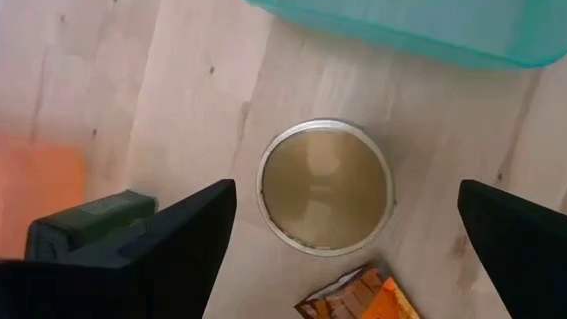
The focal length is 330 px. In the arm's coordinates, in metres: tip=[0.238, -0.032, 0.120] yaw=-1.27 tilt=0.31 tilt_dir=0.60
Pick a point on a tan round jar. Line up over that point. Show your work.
Tan round jar: at (326, 188)
Spot straight below the gripper: (347, 185)
Error right in the picture ≈ -0.008 m
Error up in the picture ≈ -0.002 m
Picture right, in the arm's axes = (cos(yaw), sin(yaw)) = (cos(-1.27), sin(-1.27)) = (0.296, -0.955)
Picture up, in the arm's axes = (-sin(yaw), cos(yaw)) = (0.955, 0.296)
Move = error right × picture right + error up × picture up = -0.008 × (0.296, -0.955) + (-0.002) × (0.955, 0.296) = (-0.004, 0.007) m
Goal = tip + move = (0.238, -0.032) + (-0.004, 0.007) = (0.234, -0.025) m
Distance to move = √((-0.004)² + 0.007²) = 0.008 m
Lined up before the move (within 0.02 m)? 0.008 < 0.02, so yes
